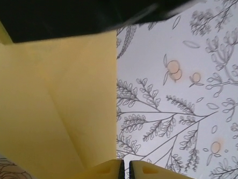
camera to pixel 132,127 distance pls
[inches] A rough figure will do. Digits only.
5
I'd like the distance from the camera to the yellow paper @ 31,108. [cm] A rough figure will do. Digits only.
10
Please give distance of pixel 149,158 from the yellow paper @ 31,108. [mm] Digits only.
78
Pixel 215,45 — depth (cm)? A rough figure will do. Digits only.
15
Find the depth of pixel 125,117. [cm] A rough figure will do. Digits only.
13
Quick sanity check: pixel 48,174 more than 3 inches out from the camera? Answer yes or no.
yes
